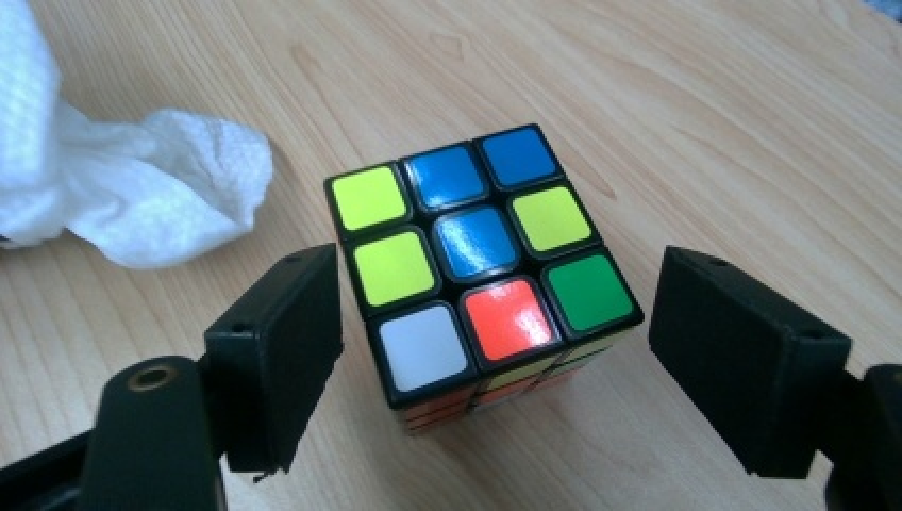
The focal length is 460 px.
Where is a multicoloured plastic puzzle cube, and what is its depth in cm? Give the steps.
Location: (496, 301)
Edge pixels: (360, 309), (595, 226)
Apparent span = √((595 − 360)² + (309 − 226)²) = 249 px
Real span ≈ 4.7 cm
Depth = focal length × real span / apparent span = 460 × 4.7 / 249 = 8.7 cm
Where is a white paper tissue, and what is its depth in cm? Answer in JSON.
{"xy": [152, 186], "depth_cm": 12.9}
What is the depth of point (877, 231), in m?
0.17
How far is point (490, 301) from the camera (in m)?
0.08
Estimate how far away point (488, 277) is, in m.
0.09
